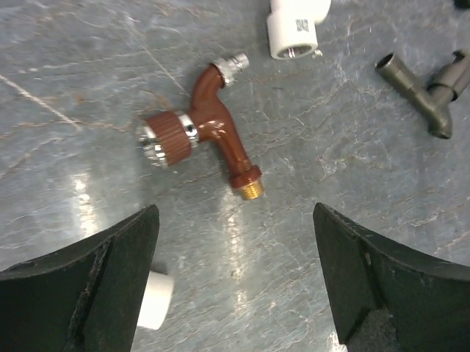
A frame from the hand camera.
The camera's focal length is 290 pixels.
From the camera's view, compared with the white elbow fitting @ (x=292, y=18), is the reddish-brown faucet right or left?

Left.

Vertically in the image, from the white elbow fitting to the reddish-brown faucet: up or down?

Down.

